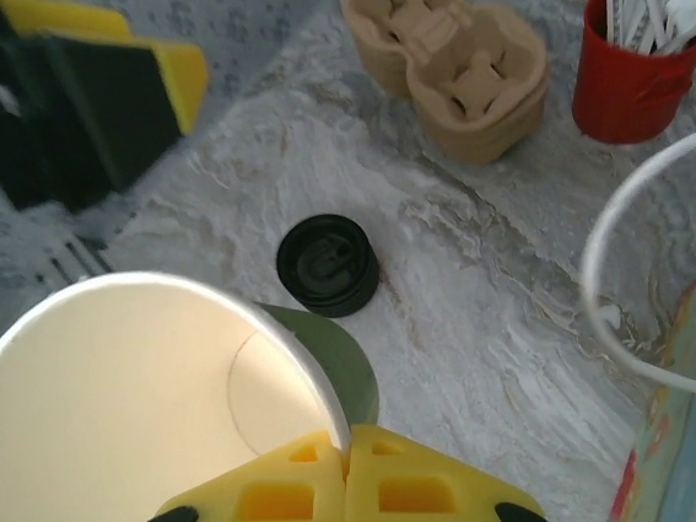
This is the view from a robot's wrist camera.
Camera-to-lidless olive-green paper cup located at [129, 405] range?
roughly 13.1 centimetres
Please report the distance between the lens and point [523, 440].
roughly 39.9 centimetres
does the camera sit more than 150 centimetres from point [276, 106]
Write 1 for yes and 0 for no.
0
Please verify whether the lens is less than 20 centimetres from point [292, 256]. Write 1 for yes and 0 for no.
0
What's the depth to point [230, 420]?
roughly 16.5 centimetres
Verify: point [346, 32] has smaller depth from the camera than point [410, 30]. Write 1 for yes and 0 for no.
0
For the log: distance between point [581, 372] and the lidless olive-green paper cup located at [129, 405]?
roughly 38.0 centimetres
